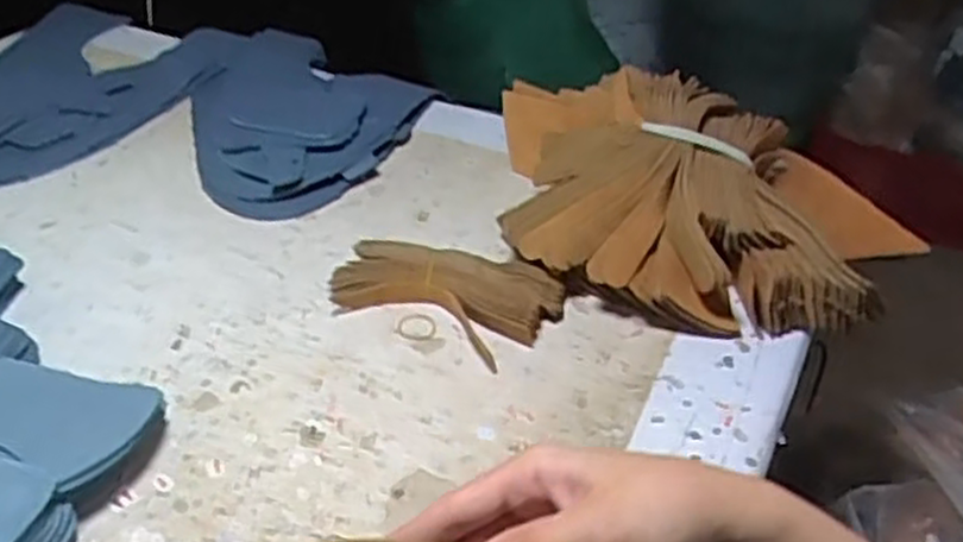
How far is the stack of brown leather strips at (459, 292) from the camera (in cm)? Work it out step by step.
Opposite edges: (361, 241), (559, 320)
Actual size ≈ 12.5 cm
Size in pixels = √((559 − 361)² + (320 − 241)²) = 213 px
Focal length ≈ 950 px
Depth = focal length × actual size / size in pixels = 950 × 12.5 / 213 = 55.8 cm
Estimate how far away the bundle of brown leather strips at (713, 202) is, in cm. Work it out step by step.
Opposite edges: (517, 82), (929, 251)
Actual size ≈ 28.4 cm
Size in pixels = √((929 − 517)² + (251 − 82)²) = 445 px
Depth = focal length × actual size / size in pixels = 950 × 28.4 / 445 = 60.6 cm
